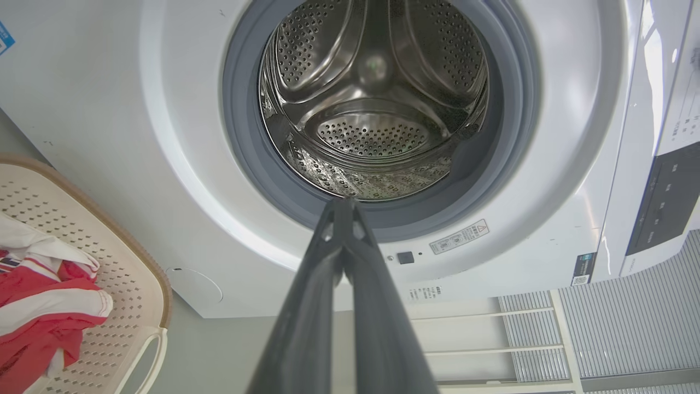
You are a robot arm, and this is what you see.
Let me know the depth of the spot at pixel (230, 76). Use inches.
approx. 11.5 inches
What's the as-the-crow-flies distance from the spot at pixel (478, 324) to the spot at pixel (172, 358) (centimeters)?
approx. 253.7 centimeters
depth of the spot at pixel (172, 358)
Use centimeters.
approx. 51.5 centimeters
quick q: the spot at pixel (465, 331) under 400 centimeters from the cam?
yep
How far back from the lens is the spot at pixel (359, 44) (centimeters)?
approx. 58.8 centimeters
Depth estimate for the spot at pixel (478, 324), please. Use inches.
approx. 93.3 inches
